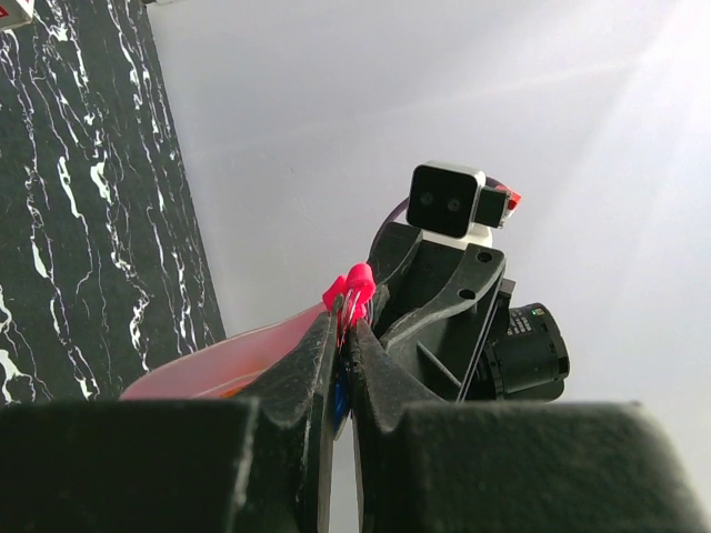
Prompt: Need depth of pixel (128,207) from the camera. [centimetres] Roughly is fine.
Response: 46 cm

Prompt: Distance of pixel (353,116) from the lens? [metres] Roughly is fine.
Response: 0.69 m

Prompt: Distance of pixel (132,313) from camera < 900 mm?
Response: yes

